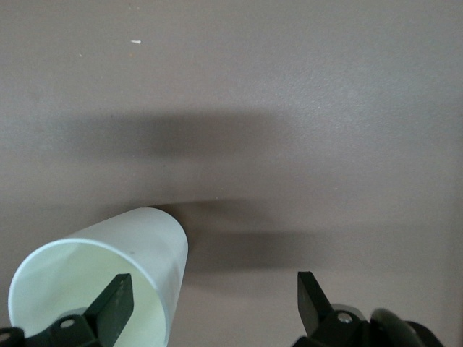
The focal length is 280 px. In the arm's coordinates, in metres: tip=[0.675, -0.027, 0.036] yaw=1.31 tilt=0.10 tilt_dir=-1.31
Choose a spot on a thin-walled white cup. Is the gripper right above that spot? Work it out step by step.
Thin-walled white cup: at (140, 242)
Going straight down, the gripper lands at: (222, 249)
Offset right in the picture ≈ -0.033 m
Offset up in the picture ≈ 0.031 m
Picture right, in the arm's axes = (cos(yaw), sin(yaw)) = (cos(1.31), sin(1.31)) = (0.258, 0.966)
Picture up, in the arm's axes = (-sin(yaw), cos(yaw)) = (-0.966, 0.258)
Move = offset right * picture right + offset up * picture up = -0.033 * (0.258, 0.966) + 0.031 * (-0.966, 0.258) = (-0.038, -0.024) m
Target = tip + move = (0.675, -0.027) + (-0.038, -0.024) = (0.637, -0.051) m
Distance to move = sqrt((-0.038)^2 + (-0.024)^2) = 0.045 m
Lined up (within 0.02 m)? 0.045 >= 0.02, so no
